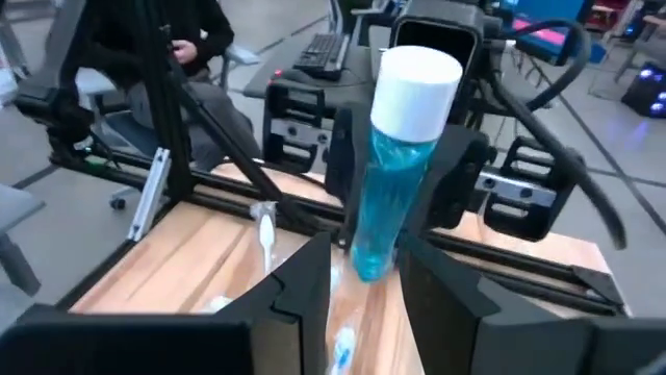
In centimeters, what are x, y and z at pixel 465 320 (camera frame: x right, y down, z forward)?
(2.5, 2.5, 6.2)

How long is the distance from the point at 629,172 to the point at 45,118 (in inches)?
139.85

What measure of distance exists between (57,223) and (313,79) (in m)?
1.428

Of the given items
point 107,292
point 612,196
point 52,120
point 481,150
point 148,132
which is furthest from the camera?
point 612,196

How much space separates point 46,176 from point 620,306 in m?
2.360

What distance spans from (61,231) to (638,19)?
262.29 inches

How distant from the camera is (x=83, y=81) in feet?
3.593

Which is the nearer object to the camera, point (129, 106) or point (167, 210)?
point (167, 210)

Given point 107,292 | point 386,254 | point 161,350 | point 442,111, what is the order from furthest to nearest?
point 107,292 → point 386,254 → point 442,111 → point 161,350

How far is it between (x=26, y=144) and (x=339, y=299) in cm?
240.7

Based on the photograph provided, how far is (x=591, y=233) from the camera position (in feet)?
6.565

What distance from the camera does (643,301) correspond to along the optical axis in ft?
5.380

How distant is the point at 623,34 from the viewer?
4739mm

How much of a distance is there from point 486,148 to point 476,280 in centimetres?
11.5

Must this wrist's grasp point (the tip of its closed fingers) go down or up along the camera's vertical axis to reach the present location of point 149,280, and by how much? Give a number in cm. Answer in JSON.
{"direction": "down", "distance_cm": 11.2}

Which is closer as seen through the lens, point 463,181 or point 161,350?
point 161,350

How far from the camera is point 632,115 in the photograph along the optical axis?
3.735m

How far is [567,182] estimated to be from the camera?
0.583 feet

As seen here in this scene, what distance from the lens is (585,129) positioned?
324.3 cm

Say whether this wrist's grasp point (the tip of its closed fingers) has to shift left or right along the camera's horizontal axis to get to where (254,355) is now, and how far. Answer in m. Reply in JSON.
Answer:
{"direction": "left", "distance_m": 0.019}

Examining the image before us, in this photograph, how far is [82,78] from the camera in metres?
1.107

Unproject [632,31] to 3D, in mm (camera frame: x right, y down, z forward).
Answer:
(4158, -2172, 4660)

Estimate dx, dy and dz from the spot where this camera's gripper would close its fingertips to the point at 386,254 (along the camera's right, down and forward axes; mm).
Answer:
(11, 8, 25)

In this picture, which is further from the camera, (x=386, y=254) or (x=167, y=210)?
(x=167, y=210)

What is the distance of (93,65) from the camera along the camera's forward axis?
1.164 metres

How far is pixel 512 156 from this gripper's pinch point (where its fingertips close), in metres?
0.122

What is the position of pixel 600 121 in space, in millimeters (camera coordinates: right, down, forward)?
(2796, -697, 3488)
